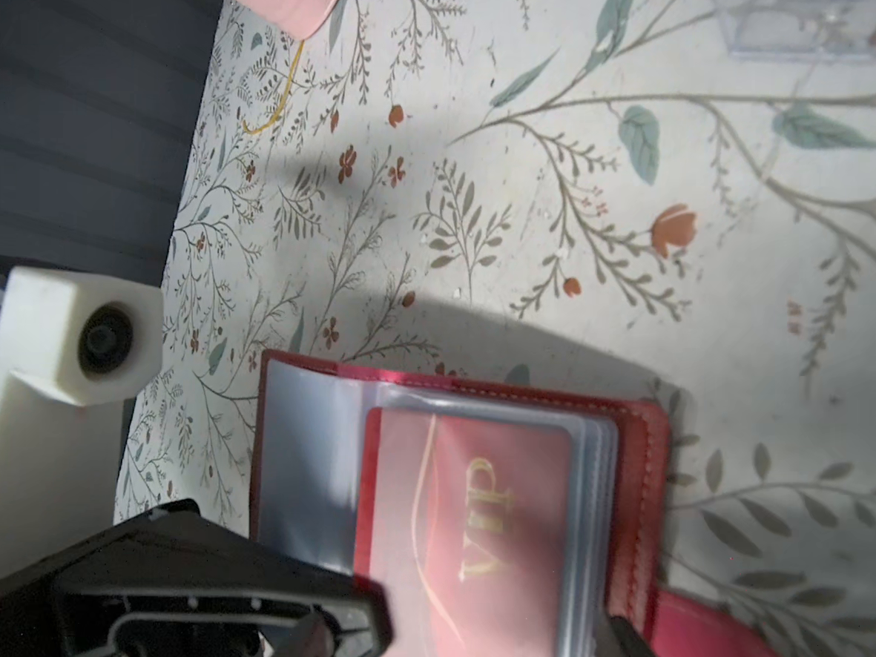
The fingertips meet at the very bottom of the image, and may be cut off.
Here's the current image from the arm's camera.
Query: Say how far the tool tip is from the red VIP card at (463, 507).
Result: About 0.034m
